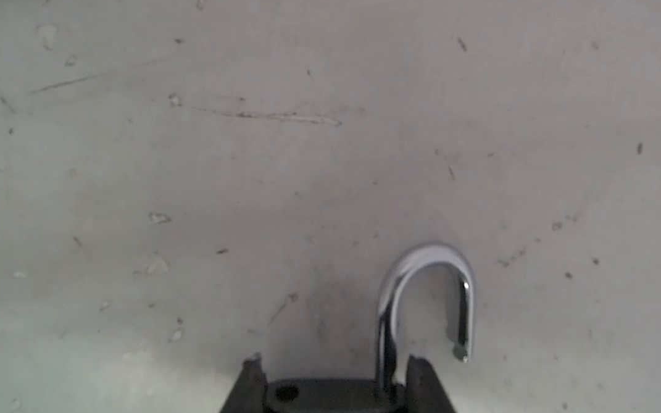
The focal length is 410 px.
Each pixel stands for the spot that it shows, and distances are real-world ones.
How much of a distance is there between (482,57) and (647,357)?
8.4cm

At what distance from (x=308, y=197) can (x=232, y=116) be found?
25 mm

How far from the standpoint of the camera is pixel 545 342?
110 millimetres

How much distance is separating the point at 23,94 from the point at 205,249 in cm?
5.3

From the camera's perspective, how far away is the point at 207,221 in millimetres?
102

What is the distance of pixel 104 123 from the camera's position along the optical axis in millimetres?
96

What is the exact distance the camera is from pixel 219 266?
0.104 meters

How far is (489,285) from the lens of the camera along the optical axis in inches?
4.19

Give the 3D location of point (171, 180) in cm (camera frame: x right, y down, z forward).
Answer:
(-3.8, -0.6, 9.9)

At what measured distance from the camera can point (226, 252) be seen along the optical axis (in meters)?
0.103

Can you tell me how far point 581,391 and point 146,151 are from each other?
0.123m

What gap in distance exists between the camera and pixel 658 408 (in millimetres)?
114

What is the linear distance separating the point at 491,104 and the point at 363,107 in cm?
3.1

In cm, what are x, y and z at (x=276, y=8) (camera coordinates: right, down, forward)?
(-1.2, -4.3, 9.1)

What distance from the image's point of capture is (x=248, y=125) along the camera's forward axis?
0.097 meters

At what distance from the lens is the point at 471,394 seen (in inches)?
4.43

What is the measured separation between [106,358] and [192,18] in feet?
0.262

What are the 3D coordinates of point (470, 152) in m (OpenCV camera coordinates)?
(0.034, -0.013, 0.099)
